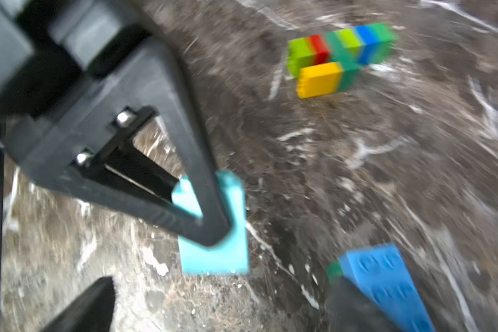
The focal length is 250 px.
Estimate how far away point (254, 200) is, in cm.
24.3
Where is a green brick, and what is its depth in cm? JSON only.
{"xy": [300, 59], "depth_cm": 29.3}
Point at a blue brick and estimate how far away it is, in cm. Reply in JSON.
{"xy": [366, 33], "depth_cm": 29.7}
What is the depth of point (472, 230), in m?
0.209
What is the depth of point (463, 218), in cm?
21.5
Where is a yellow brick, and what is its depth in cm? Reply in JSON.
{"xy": [319, 78], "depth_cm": 27.6}
